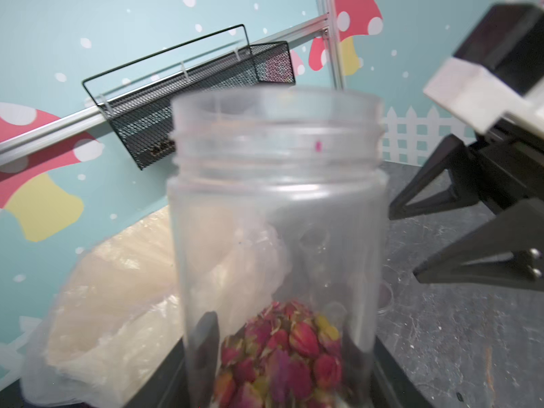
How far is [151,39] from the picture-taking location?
1.615ft

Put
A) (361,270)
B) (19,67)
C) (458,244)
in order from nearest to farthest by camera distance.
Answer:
(361,270) < (458,244) < (19,67)

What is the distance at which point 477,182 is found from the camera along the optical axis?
7.04 inches

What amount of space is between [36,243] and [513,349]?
2.661ft

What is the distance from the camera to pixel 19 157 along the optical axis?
397 mm

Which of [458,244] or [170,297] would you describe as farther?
[170,297]

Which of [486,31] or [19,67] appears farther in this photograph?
[19,67]

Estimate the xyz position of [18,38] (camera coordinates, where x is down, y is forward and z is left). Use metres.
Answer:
(-0.261, 0.392, 0.425)

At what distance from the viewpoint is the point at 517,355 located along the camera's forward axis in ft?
0.959

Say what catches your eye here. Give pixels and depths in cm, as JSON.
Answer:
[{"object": "dried flower tea", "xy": [281, 353], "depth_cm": 6.0}, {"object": "lidless jar", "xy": [274, 211], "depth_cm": 5.8}, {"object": "waste bin", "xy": [126, 255], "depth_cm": 34.9}]

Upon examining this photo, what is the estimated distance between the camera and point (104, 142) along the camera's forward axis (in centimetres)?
48.8

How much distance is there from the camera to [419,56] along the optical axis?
1.869 ft

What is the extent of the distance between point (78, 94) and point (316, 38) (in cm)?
65.8

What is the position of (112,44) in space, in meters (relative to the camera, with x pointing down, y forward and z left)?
(-0.300, 0.459, 0.318)

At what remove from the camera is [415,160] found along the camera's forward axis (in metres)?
0.727

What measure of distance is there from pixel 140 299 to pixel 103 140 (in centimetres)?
34.4

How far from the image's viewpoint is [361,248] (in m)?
0.067

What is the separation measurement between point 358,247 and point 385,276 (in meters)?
0.442
